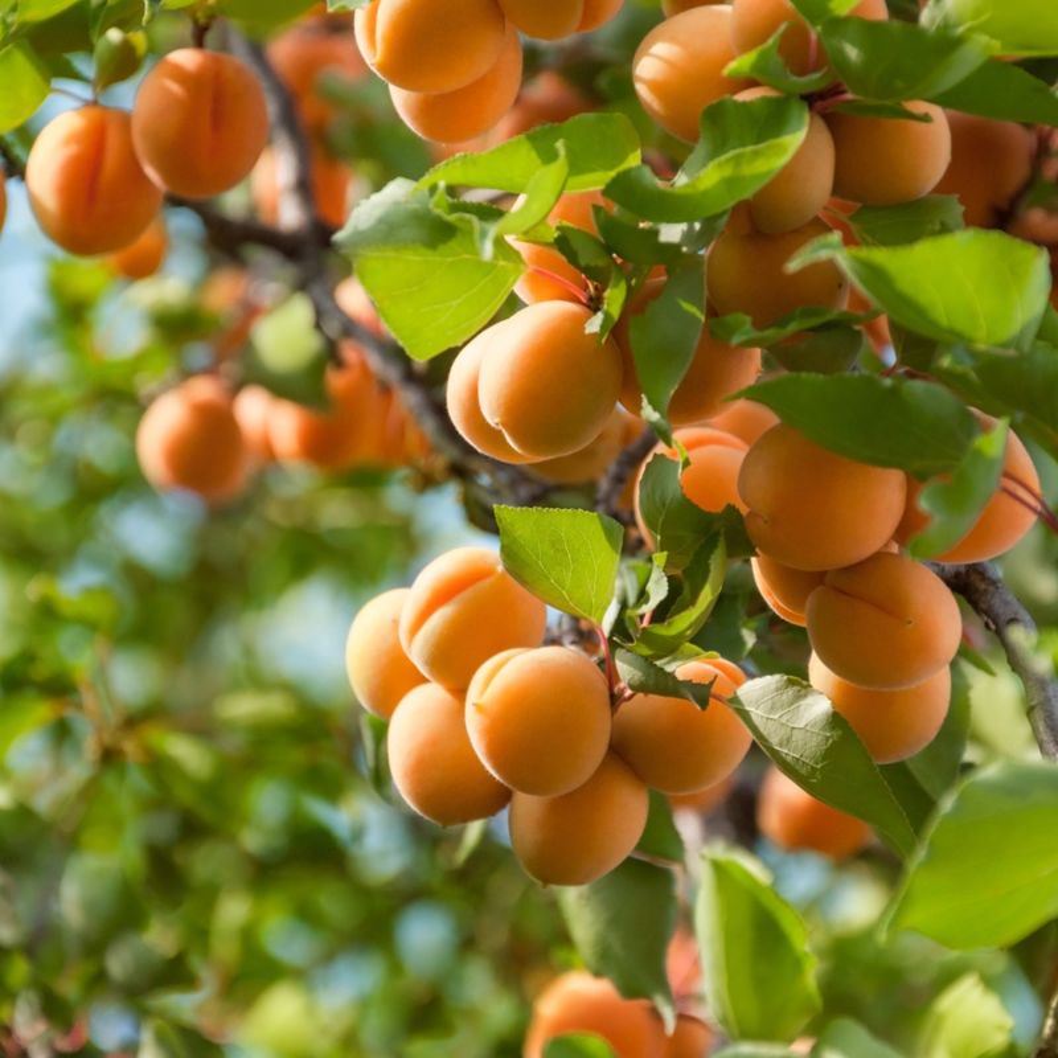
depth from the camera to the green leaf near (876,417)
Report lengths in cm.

Around 67.3 cm.

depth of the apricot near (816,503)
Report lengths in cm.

Around 70.9 cm.

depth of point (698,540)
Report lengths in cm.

Around 75.5 cm.

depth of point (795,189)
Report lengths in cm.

Around 71.4 cm.

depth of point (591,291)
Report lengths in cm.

Around 74.9 cm.

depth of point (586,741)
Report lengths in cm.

Around 75.4 cm.

